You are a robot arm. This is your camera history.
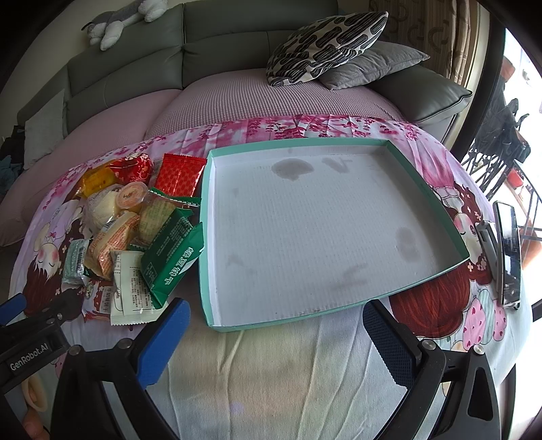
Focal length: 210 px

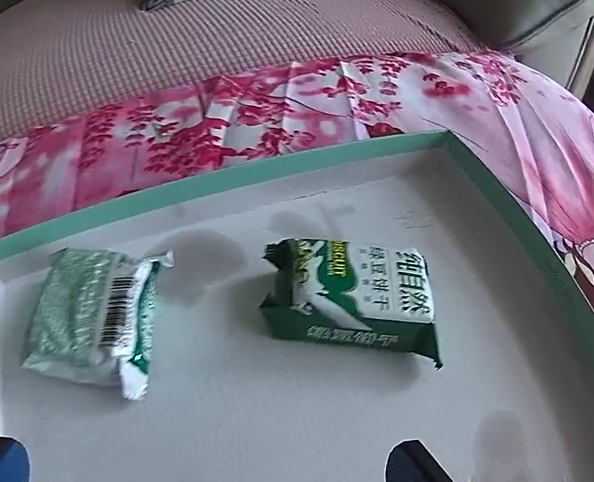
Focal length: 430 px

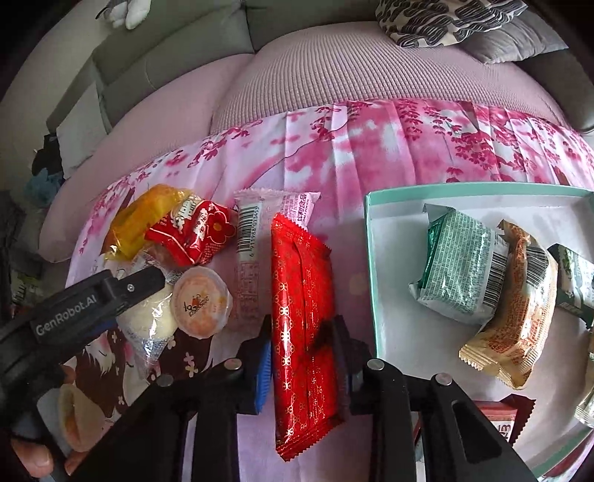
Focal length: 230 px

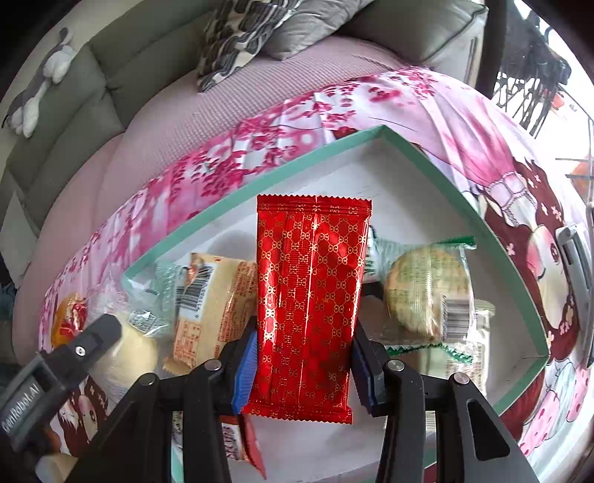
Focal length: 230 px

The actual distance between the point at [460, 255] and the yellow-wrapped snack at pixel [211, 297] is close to 5.8 inches.
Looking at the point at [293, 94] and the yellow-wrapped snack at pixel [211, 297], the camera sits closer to the yellow-wrapped snack at pixel [211, 297].
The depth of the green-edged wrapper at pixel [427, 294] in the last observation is 4.0 inches.
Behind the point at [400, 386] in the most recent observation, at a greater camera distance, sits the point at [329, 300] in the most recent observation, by 1.4 inches.
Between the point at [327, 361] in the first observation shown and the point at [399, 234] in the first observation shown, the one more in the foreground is the point at [327, 361] in the first observation shown.
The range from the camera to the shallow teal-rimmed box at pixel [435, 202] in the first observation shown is 8.6 inches.
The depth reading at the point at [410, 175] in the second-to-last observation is 6.3 inches.
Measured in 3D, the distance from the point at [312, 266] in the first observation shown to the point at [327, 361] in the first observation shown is 3.6 inches.
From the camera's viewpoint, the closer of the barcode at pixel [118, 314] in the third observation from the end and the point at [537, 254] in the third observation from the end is the barcode at pixel [118, 314] in the third observation from the end.
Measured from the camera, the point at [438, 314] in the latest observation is 3.9 inches away.
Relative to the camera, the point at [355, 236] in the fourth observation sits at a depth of 4.1 inches.
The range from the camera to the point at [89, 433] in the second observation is 6.1 inches.
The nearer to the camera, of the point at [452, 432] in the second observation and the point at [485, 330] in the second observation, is the point at [452, 432] in the second observation.
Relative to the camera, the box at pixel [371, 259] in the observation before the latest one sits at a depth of 4.7 inches.
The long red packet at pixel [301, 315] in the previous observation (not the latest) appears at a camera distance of 4.3 inches.
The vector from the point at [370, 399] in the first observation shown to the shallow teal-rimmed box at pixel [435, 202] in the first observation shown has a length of 9.8 inches.
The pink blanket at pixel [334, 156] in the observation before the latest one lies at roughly 7.4 inches from the camera.
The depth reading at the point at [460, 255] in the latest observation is 4.2 inches.
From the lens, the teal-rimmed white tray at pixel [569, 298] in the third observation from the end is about 7.5 inches away.
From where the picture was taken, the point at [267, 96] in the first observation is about 16.9 inches away.
